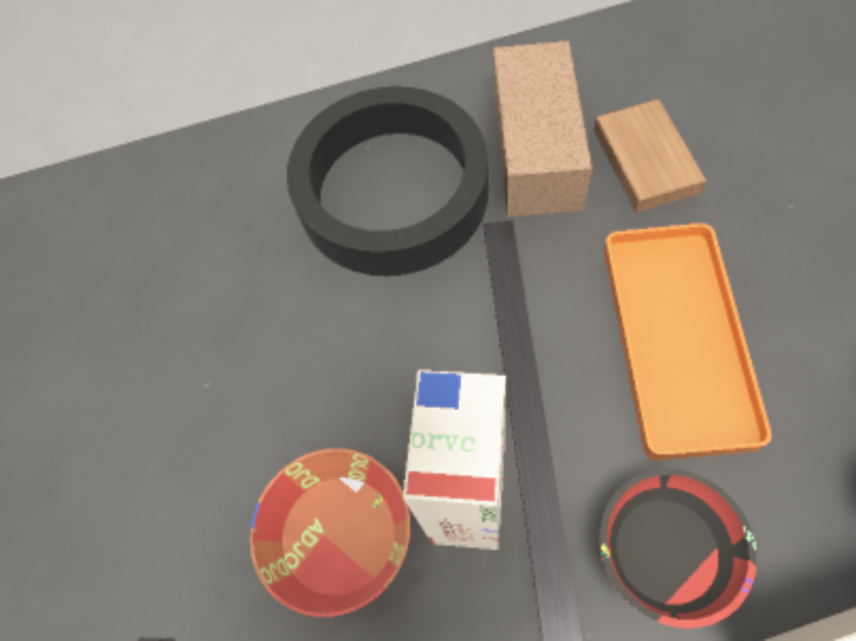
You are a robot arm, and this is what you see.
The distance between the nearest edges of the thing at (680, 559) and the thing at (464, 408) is 37mm.
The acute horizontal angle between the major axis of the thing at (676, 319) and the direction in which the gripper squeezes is 85°.
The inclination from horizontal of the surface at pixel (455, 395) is 0°.
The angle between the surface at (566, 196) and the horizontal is 90°.
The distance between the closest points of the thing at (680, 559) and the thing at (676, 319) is 11mm.
